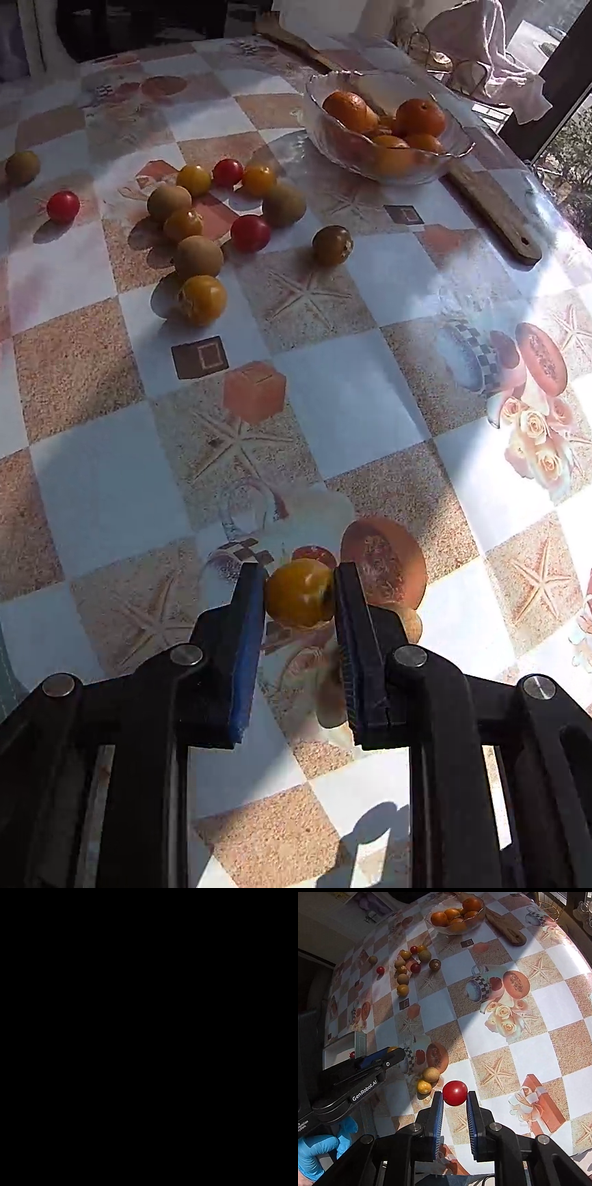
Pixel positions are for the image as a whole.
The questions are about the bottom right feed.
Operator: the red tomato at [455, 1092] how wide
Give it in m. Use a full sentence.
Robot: The red tomato at [455, 1092] is roughly 0.018 metres across.
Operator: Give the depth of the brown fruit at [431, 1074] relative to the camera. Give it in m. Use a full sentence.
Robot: From where the picture was taken, the brown fruit at [431, 1074] is about 0.241 metres away.
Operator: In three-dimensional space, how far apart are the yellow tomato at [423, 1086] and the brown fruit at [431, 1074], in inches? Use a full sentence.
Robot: The Euclidean distance from the yellow tomato at [423, 1086] to the brown fruit at [431, 1074] measures 1.0 inches.
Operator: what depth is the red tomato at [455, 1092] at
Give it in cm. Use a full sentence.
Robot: Measured from the camera, the red tomato at [455, 1092] is 11.5 centimetres away.
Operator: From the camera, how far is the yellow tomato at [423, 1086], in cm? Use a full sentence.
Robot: The camera is separated from the yellow tomato at [423, 1086] by 24.5 centimetres.
